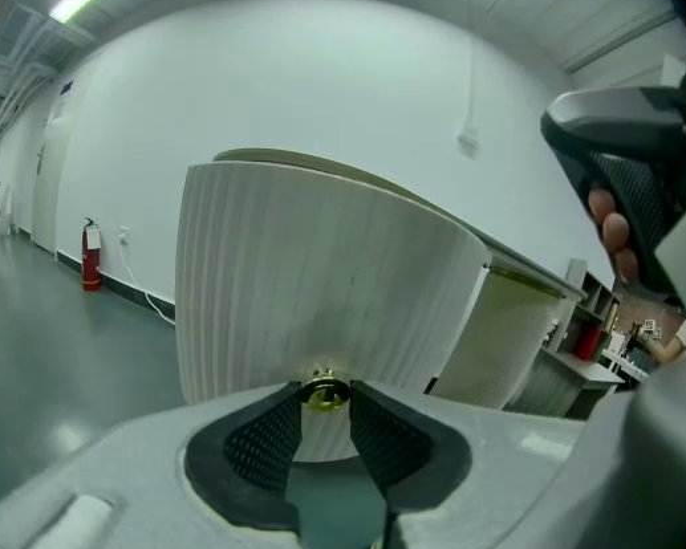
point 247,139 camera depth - 28.2 in
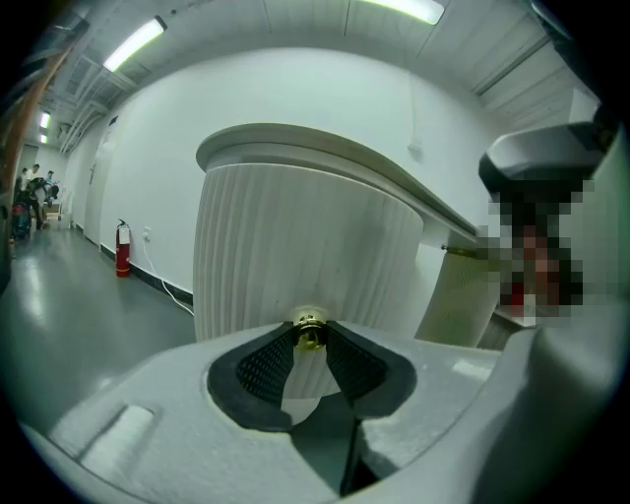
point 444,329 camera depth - 16.4 in
